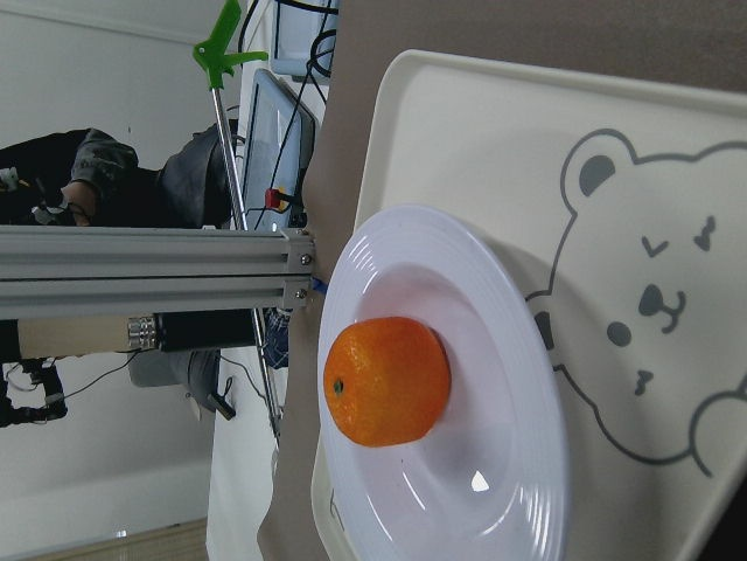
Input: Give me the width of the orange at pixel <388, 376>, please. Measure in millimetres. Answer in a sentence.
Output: Measured across, the orange at pixel <388, 376> comes to 68 millimetres.
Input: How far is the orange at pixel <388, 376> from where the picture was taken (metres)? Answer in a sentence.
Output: In camera coordinates, the orange at pixel <388, 376> has a depth of 0.271 metres.
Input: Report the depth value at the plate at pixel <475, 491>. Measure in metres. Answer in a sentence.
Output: The z-distance from the camera to the plate at pixel <475, 491> is 0.273 metres.
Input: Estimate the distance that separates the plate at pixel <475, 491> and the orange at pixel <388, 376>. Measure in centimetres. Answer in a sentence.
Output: The distance from the plate at pixel <475, 491> to the orange at pixel <388, 376> is 7.3 centimetres.
